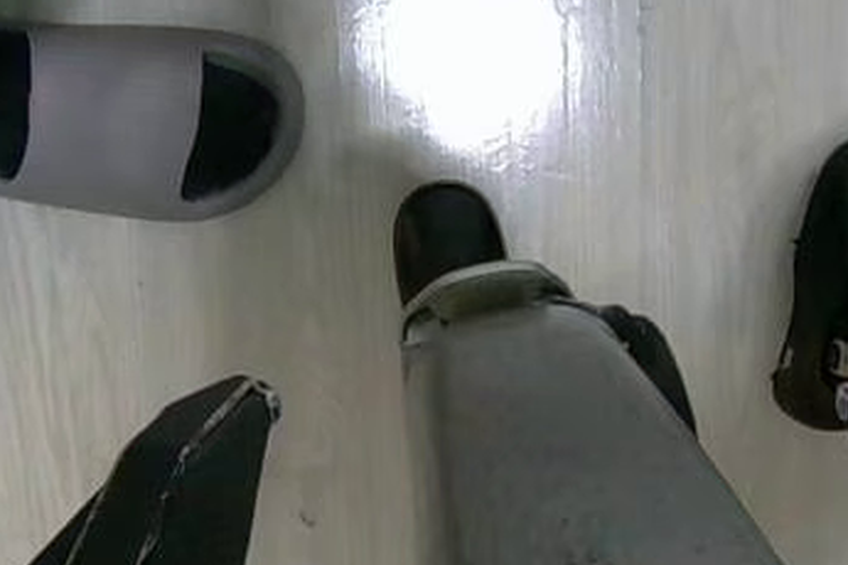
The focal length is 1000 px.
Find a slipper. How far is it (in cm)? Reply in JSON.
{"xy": [143, 121], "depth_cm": 54.6}
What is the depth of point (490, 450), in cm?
19.4
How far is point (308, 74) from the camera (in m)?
0.593
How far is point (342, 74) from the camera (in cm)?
59.4
